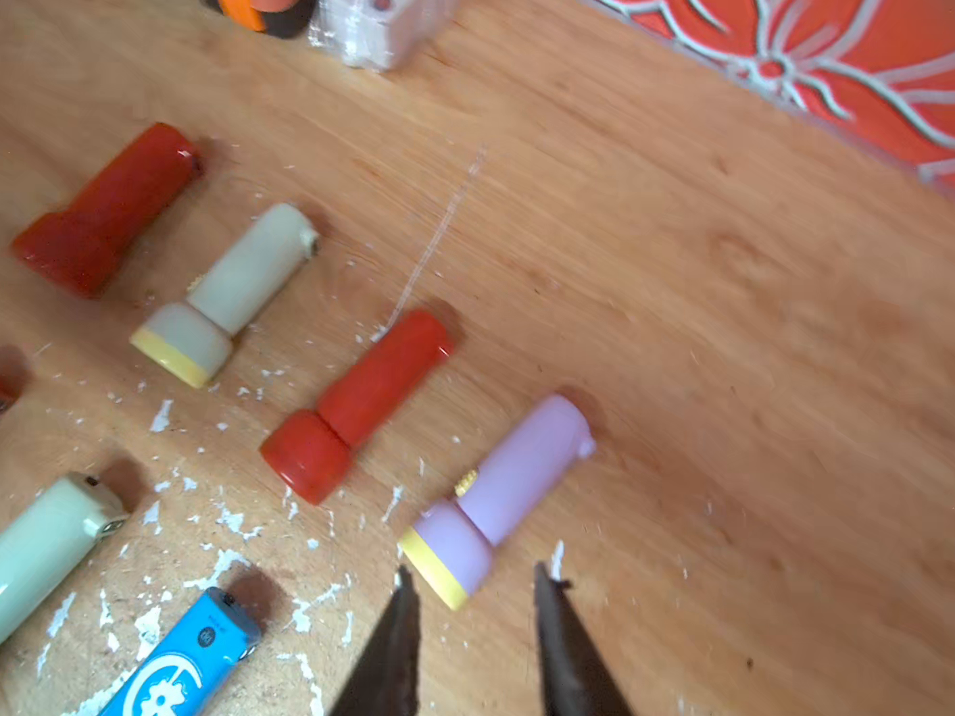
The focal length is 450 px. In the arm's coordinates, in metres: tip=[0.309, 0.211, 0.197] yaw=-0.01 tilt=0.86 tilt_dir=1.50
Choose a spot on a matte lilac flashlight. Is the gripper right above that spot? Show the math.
Matte lilac flashlight: pixel (464, 526)
Spot straight below the gripper: (455, 575)
Gap right in the picture ≈ 0.004 m
Gap up in the picture ≈ 0.022 m
Picture right, in the arm's axes = (cos(yaw), sin(yaw)) = (cos(-0.01), sin(-0.01)) = (1.000, -0.010)
Picture up, in the arm's axes = (-sin(yaw), cos(yaw)) = (0.010, 1.000)
Move = gap right × picture right + gap up × picture up = 0.004 × (1.000, -0.010) + 0.022 × (0.010, 1.000) = (0.004, 0.022) m
Goal = tip + move = (0.309, 0.211) + (0.004, 0.022) = (0.313, 0.233) m
Distance to move = √(0.004² + 0.022²) = 0.022 m
Lined up (within 0.02 m)? 0.022 ≥ 0.02, so no
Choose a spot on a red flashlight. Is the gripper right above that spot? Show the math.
Red flashlight: pixel (72, 245)
Spot straight below the gripper: (455, 575)
Gap right in the picture ≈ -0.240 m
Gap up in the picture ≈ 0.169 m
Picture right, in the arm's axes = (cos(yaw), sin(yaw)) = (cos(-0.01), sin(-0.01)) = (1.000, -0.010)
Picture up, in the arm's axes = (-sin(yaw), cos(yaw)) = (0.010, 1.000)
Move = gap right × picture right + gap up × picture up = -0.240 × (1.000, -0.010) + 0.169 × (0.010, 1.000) = (-0.238, 0.171) m
Goal = tip + move = (0.309, 0.211) + (-0.238, 0.171) = (0.071, 0.382) m
Distance to move = √((-0.238)² + 0.171²) = 0.293 m
Lined up (within 0.02 m)? 0.293 ≥ 0.02, so no
